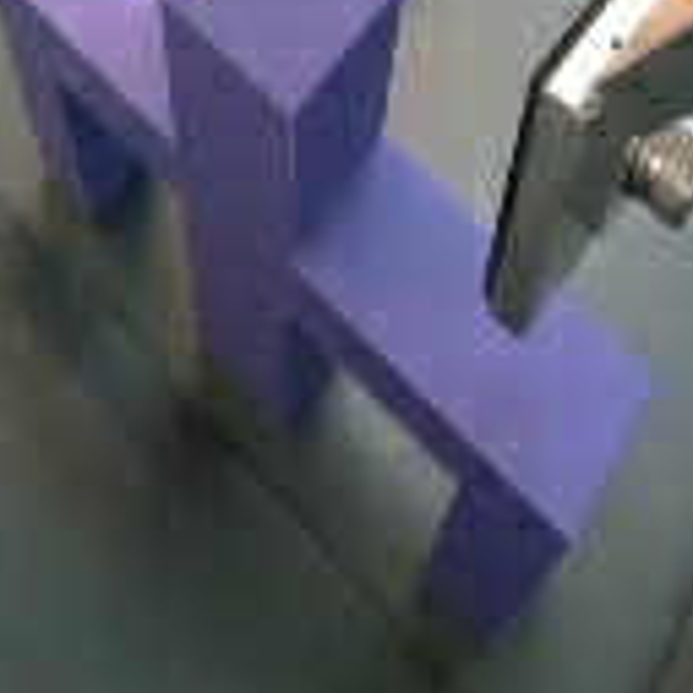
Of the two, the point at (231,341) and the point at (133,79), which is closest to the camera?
the point at (133,79)

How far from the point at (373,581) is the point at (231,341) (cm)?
5.6 cm

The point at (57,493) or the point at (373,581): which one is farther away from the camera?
the point at (373,581)

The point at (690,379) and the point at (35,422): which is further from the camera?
the point at (690,379)

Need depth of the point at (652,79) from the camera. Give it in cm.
10.0 cm

